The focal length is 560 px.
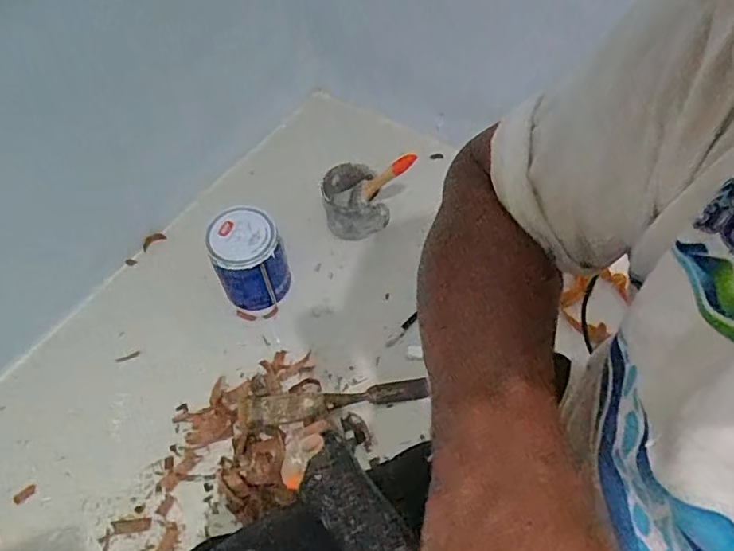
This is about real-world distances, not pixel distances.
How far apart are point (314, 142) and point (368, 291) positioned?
496 mm

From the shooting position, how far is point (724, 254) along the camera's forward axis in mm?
212

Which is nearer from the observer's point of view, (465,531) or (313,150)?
(465,531)

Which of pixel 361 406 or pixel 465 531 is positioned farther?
pixel 361 406

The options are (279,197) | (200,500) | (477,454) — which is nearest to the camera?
(477,454)

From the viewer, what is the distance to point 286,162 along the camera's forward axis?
1169 mm

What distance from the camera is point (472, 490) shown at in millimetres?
215

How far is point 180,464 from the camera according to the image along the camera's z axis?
2.499 ft

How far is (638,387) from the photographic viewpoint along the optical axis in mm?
252

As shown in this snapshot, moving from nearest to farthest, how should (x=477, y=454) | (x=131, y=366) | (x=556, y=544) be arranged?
1. (x=556, y=544)
2. (x=477, y=454)
3. (x=131, y=366)

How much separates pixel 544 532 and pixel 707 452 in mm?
71

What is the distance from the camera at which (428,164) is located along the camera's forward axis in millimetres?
1083

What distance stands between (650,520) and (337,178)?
0.77 meters

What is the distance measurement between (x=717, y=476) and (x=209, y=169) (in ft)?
3.13

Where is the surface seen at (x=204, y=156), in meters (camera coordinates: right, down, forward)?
(-0.280, -0.205, 0.972)

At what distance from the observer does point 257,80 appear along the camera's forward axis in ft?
3.11

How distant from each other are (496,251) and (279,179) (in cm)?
91.2

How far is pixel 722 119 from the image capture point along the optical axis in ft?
0.67

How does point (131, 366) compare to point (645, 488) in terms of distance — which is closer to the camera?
point (645, 488)

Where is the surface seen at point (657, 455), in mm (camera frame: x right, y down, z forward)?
(121, 75, 235)

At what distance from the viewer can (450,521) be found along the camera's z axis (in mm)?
216

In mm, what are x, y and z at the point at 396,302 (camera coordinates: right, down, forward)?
(47, 42, 894)

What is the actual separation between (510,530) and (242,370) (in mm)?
686
